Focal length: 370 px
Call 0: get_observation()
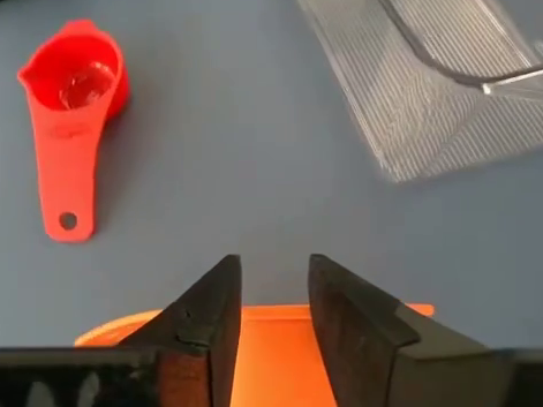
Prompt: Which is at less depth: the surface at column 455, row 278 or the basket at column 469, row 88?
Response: surface at column 455, row 278

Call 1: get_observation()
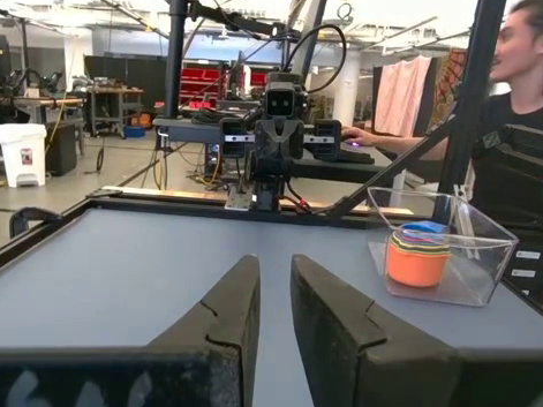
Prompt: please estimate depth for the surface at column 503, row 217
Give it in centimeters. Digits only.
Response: 88.0

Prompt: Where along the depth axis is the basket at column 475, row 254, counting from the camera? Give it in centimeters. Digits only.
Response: 47.7

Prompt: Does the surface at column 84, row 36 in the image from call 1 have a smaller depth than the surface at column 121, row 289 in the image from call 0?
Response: No.

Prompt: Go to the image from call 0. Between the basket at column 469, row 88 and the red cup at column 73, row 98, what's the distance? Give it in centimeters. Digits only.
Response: 23.1

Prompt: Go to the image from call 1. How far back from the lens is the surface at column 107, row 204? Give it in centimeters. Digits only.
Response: 74.7

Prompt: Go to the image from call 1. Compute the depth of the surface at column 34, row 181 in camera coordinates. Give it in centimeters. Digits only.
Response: 380.8

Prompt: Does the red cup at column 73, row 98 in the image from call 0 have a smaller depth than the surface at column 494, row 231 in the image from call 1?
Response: Yes.

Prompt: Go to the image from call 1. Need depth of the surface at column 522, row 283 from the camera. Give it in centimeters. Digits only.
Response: 79.0

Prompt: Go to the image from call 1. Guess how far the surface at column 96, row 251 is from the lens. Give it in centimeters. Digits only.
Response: 55.4

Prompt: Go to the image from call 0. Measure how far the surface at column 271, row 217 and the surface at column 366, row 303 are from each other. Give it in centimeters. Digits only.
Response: 12.4

